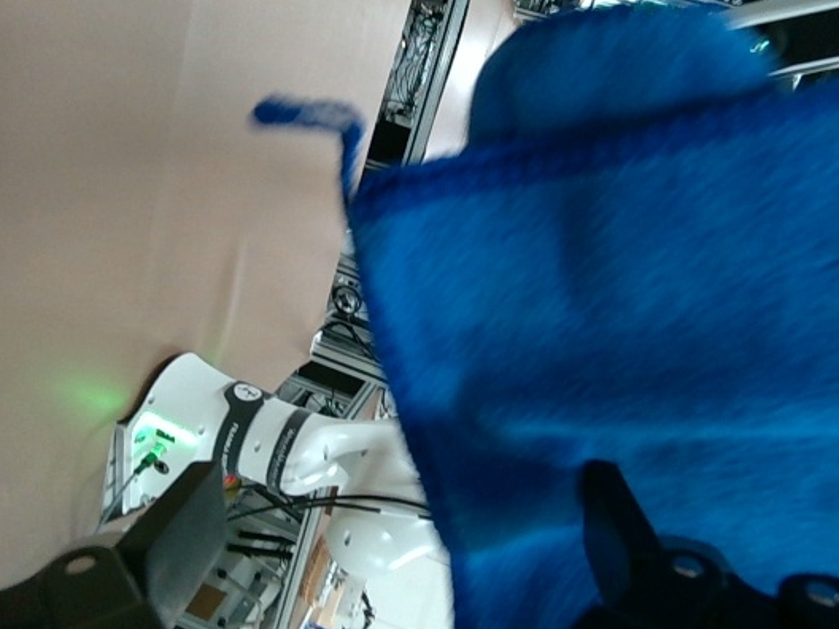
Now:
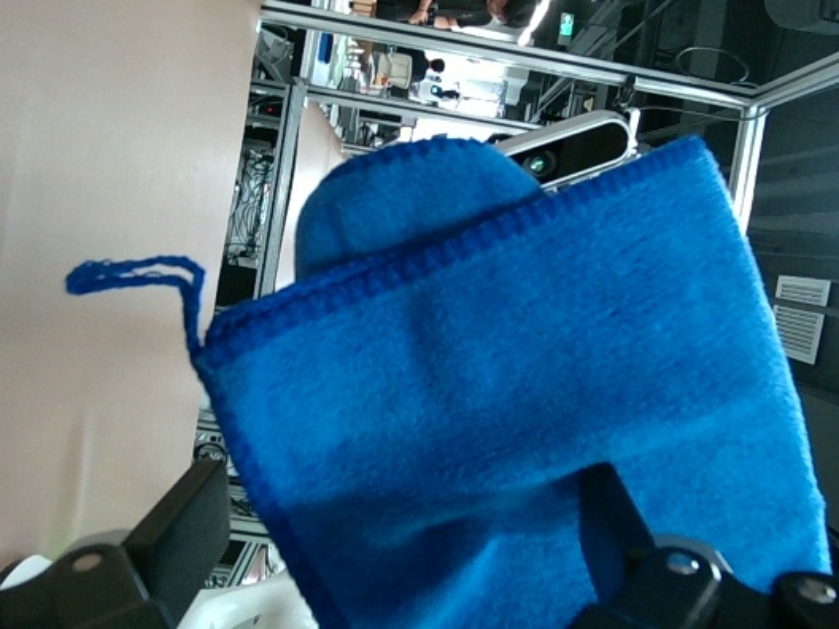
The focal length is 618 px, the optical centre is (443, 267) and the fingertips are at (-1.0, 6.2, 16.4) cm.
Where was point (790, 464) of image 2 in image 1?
out of view
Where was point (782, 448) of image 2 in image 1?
out of view
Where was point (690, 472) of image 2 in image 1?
out of view
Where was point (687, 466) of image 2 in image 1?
out of view
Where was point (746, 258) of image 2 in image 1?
out of view
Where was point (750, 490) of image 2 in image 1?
out of view
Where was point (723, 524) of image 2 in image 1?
out of view
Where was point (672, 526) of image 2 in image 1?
out of view
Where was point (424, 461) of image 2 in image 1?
[555, 367]
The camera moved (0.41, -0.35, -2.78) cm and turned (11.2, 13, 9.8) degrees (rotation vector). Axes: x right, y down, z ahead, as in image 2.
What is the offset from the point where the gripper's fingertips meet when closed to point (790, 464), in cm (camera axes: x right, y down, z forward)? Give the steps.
Same point in image 1: out of view, so can't triangulate
Depth by eye ≈ 14.7 cm
Right of the camera = (x - centre x) × depth / focal length = (790 - 443) × 14.7 / 618 = 8.3 cm
Down from the camera = (y - centre y) × depth / focal length = (464 - 267) × 14.7 / 618 = 4.7 cm
Offset = (right, down, depth) - fingertips = (8.3, 4.7, 14.7) - (-1.0, 6.2, 16.4) = (9.3, -1.5, -1.7) cm
Would closing now pinch that exact spot? no
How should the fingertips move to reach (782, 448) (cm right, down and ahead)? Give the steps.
Same point in image 1: out of view, so can't triangulate
Depth by eye ≈ 14.6 cm
Right of the camera = (x - centre x) × depth / focal length = (782 - 443) × 14.6 / 618 = 8.0 cm
Down from the camera = (y - centre y) × depth / focal length = (448 - 267) × 14.6 / 618 = 4.3 cm
Offset = (right, down, depth) - fingertips = (8.0, 4.3, 14.6) - (-1.0, 6.2, 16.4) = (9.0, -1.9, -1.8) cm
Would closing now pinch that exact spot? no
